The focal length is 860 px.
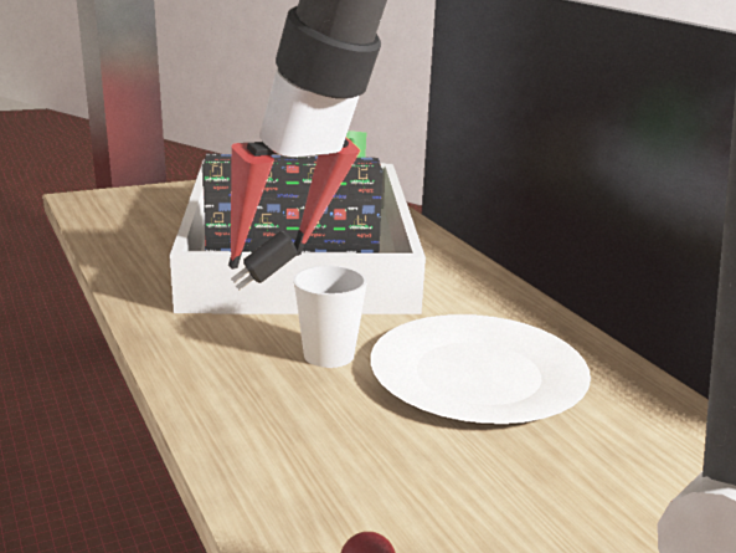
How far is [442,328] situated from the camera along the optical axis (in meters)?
1.006

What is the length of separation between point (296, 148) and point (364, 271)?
1.248 ft

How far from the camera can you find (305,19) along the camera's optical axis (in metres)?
0.626

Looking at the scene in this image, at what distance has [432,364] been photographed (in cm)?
94.0

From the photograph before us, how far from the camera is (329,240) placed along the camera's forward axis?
1062 mm

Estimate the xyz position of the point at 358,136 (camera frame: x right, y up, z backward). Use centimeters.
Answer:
(-1.4, 20.6, -127.7)

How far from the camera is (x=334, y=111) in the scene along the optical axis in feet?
2.212

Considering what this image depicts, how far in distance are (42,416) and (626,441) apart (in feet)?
5.099

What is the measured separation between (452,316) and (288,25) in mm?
483

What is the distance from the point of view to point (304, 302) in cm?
90.4

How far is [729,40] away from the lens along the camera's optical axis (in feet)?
3.380

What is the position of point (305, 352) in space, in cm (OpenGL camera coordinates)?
(-6.8, -8.3, -94.1)

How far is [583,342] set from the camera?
1011 mm
